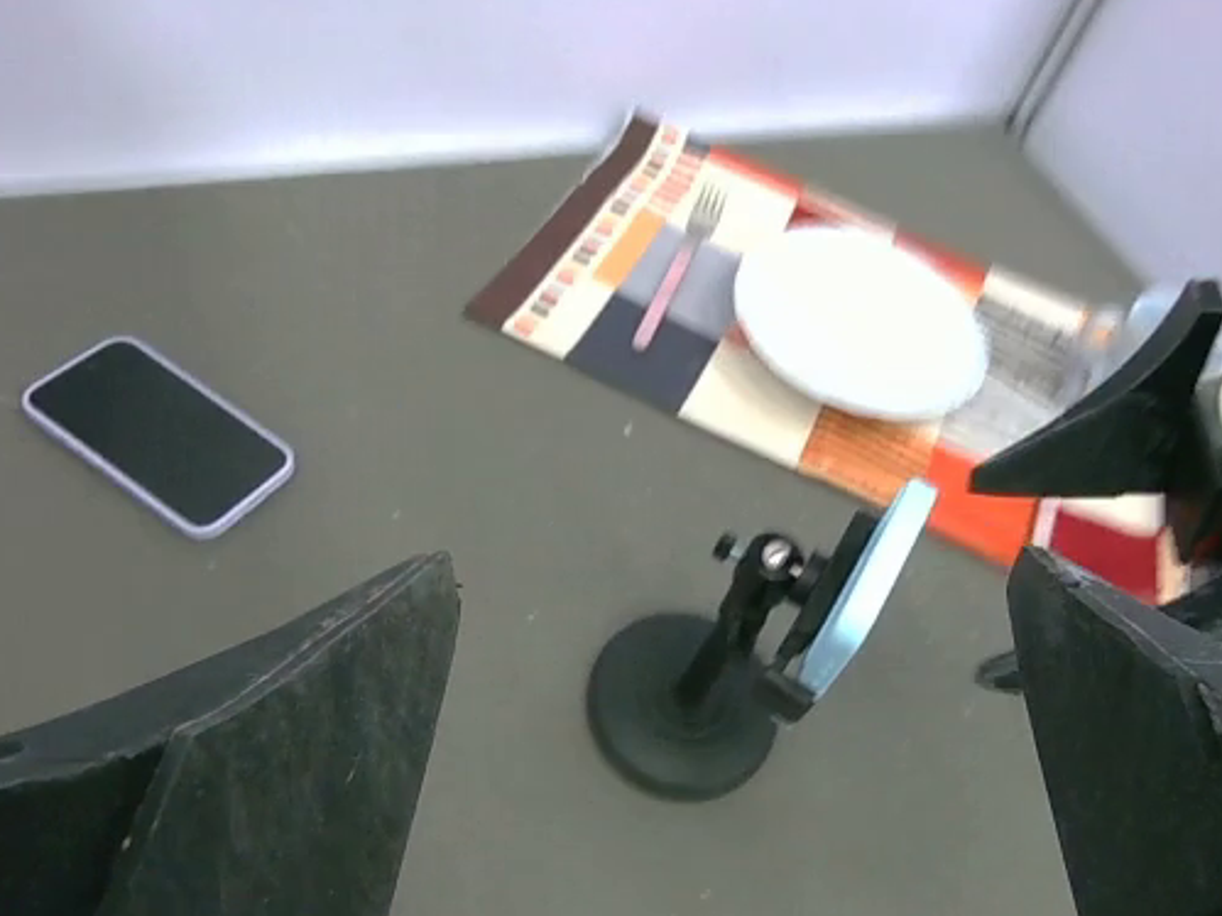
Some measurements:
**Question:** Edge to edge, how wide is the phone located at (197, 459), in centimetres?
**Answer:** Approximately 8.1 centimetres.

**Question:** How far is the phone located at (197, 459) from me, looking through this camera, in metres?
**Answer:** Approximately 0.565 metres.

